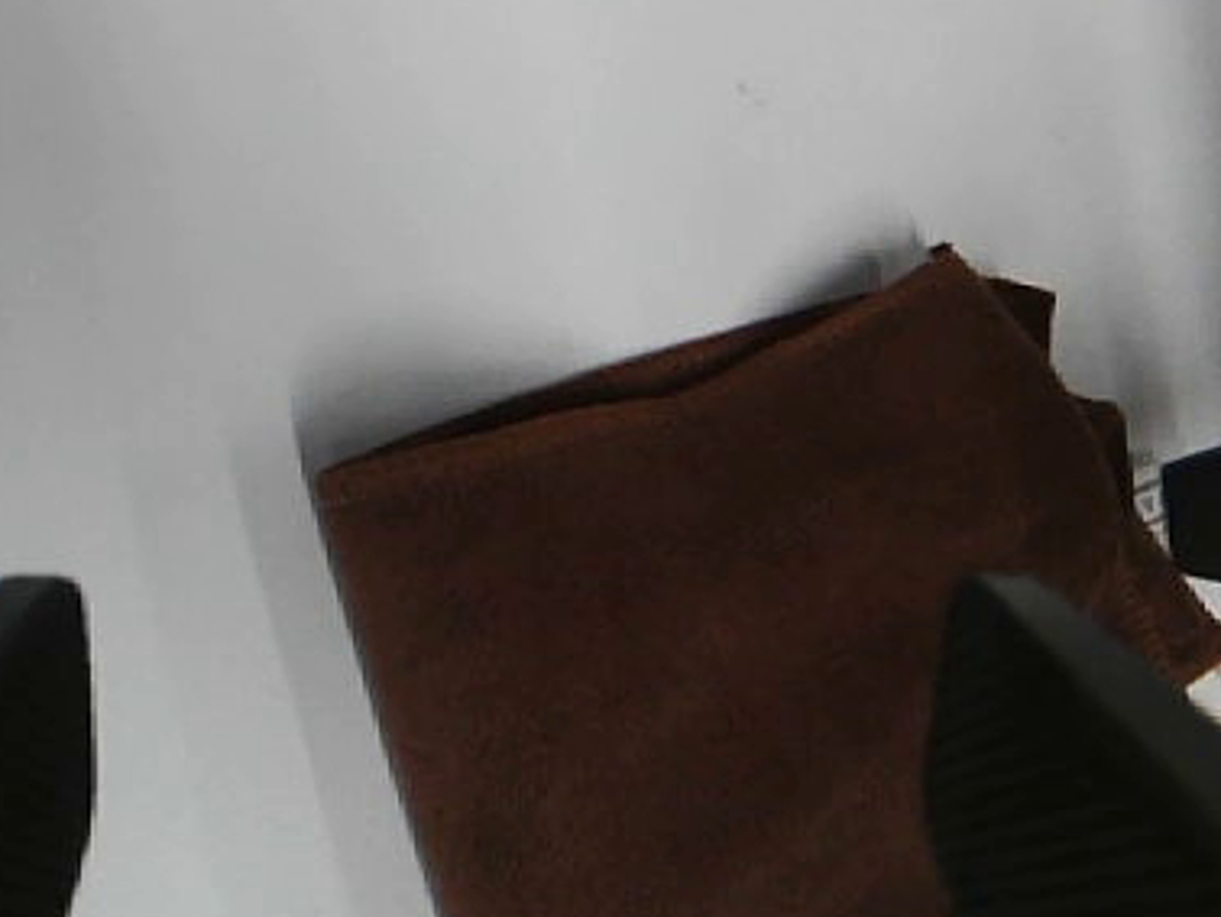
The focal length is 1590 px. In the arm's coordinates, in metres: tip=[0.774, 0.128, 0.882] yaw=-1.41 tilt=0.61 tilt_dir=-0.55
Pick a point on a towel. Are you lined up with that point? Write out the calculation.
Towel: at (749, 701)
Spot straight below the gripper: (96, 536)
Gap right in the picture ≈ 0.122 m
Gap up in the picture ≈ -0.033 m
Picture right, in the arm's axes = (cos(yaw), sin(yaw)) = (cos(-1.41), sin(-1.41)) = (0.160, -0.987)
Picture up, in the arm's axes = (-sin(yaw), cos(yaw)) = (0.987, 0.160)
Move = gap right · picture right + gap up · picture up = 0.122 · (0.160, -0.987) + (-0.033) · (0.987, 0.160) = (-0.013, -0.126) m
New position = tip + move = (0.774, 0.128) + (-0.013, -0.126) = (0.761, 0.002) m
Distance to move = √((-0.013)² + (-0.126)²) = 0.127 m
Lined up (within 0.02 m)? 0.127 ≥ 0.02, so no
